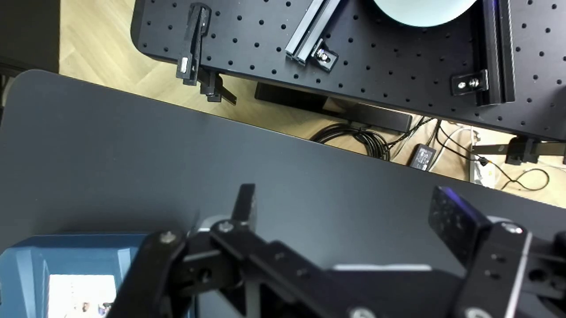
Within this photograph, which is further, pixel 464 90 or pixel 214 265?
pixel 464 90

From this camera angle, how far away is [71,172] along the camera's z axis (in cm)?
55.2

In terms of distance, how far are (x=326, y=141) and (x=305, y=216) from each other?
0.802 m

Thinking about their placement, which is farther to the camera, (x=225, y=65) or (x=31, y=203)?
(x=31, y=203)

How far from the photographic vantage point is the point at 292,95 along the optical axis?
1294mm

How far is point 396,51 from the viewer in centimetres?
43.0

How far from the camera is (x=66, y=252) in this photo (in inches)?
18.46

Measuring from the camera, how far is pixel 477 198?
0.512 metres

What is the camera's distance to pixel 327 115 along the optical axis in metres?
1.303

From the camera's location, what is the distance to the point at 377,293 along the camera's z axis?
8.6 centimetres

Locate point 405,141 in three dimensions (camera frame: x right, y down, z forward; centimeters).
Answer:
(48.0, -7.8, 128.8)

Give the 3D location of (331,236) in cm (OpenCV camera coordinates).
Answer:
(7.6, 12.5, 52.9)

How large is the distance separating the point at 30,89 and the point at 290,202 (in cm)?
47.9

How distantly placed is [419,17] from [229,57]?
252 mm

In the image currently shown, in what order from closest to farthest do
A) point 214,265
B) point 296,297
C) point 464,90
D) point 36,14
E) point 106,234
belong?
point 296,297 → point 214,265 → point 464,90 → point 106,234 → point 36,14

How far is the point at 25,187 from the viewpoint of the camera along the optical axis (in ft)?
1.835

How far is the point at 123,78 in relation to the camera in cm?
143.4

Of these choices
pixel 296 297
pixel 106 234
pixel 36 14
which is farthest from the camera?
pixel 36 14

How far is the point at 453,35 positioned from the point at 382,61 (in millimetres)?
95

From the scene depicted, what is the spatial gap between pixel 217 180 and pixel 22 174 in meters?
0.340

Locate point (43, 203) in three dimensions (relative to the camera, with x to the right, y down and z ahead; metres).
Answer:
(-0.415, 0.074, 0.559)

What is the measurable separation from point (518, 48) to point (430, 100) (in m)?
0.125

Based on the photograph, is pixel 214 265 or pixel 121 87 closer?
pixel 214 265
